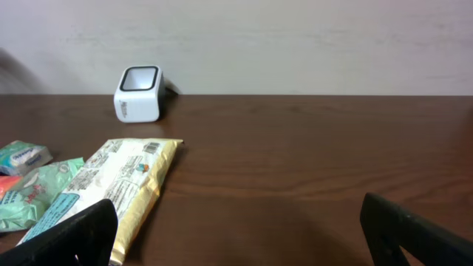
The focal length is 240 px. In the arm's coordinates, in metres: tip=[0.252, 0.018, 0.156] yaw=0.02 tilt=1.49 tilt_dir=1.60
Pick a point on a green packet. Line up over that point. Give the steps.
Green packet: at (26, 200)
Spot straight below the gripper: below the picture
Gap right in the picture ≈ -0.243 m
Gap up in the picture ≈ 0.131 m
Picture right, in the arm's axes = (cos(yaw), sin(yaw)) = (cos(0.02), sin(0.02)) = (1.000, 0.020)
Picture up, in the arm's axes = (-sin(yaw), cos(yaw)) = (-0.020, 1.000)
Move = gap right · picture right + gap up · picture up = -0.243 · (1.000, 0.020) + 0.131 · (-0.020, 1.000) = (-0.246, 0.126) m
Goal = tip + move = (0.252, 0.018) + (-0.246, 0.126) = (0.006, 0.144) m
Length of the move = √((-0.246)² + 0.126²) = 0.276 m
Already lined up (within 0.02 m)? 0.276 ≥ 0.02, so no
